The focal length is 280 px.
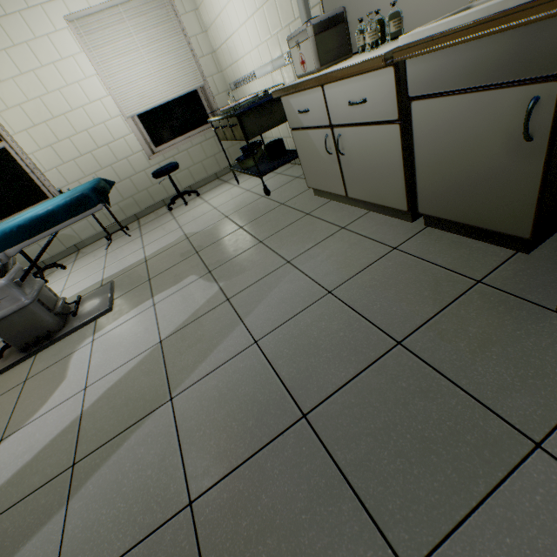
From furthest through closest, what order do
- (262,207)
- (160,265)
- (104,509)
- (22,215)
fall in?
1. (262,207)
2. (160,265)
3. (22,215)
4. (104,509)

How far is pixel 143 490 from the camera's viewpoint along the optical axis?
1.09 metres

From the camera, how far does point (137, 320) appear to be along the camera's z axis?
82.7 inches

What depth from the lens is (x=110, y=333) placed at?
209 centimetres

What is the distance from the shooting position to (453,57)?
1.10m

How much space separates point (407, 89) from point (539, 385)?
1.33 meters

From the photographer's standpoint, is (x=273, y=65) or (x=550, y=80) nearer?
(x=550, y=80)

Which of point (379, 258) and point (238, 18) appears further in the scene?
point (238, 18)

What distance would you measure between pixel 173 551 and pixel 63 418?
109 centimetres

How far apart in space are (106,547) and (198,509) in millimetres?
355

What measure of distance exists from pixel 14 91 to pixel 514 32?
499 centimetres

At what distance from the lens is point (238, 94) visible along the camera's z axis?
4.25 m

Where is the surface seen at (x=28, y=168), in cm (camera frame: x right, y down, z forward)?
(-346, -152, 385)

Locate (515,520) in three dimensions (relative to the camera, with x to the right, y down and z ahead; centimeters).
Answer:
(60, 61, 70)

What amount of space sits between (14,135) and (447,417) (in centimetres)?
530

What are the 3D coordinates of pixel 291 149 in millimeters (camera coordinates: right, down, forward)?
(182, -1748, 3768)

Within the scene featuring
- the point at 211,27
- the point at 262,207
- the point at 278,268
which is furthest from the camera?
the point at 211,27

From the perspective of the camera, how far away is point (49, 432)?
1.51 metres

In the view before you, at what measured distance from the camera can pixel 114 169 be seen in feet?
13.8

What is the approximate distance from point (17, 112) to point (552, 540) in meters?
5.58

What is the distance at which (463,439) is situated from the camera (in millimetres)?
862

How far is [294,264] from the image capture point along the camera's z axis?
1.95m
